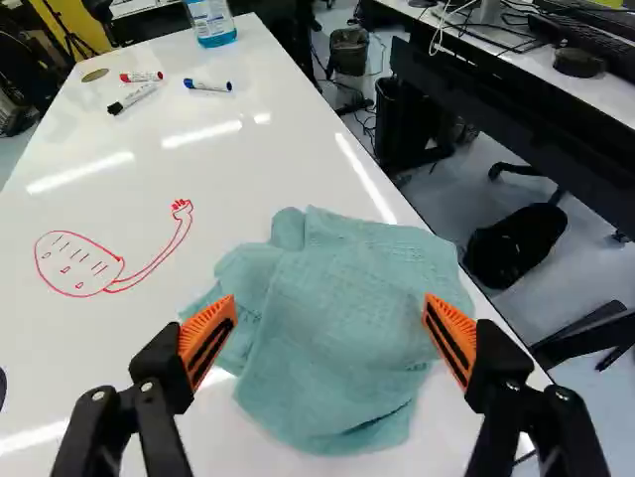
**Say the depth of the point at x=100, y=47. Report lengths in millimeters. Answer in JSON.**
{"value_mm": 2820}

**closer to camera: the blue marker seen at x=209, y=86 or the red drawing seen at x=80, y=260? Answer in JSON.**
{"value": "red drawing"}

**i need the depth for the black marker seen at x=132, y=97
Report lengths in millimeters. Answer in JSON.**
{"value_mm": 492}

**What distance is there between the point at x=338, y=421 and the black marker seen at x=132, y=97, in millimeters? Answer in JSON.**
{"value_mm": 693}

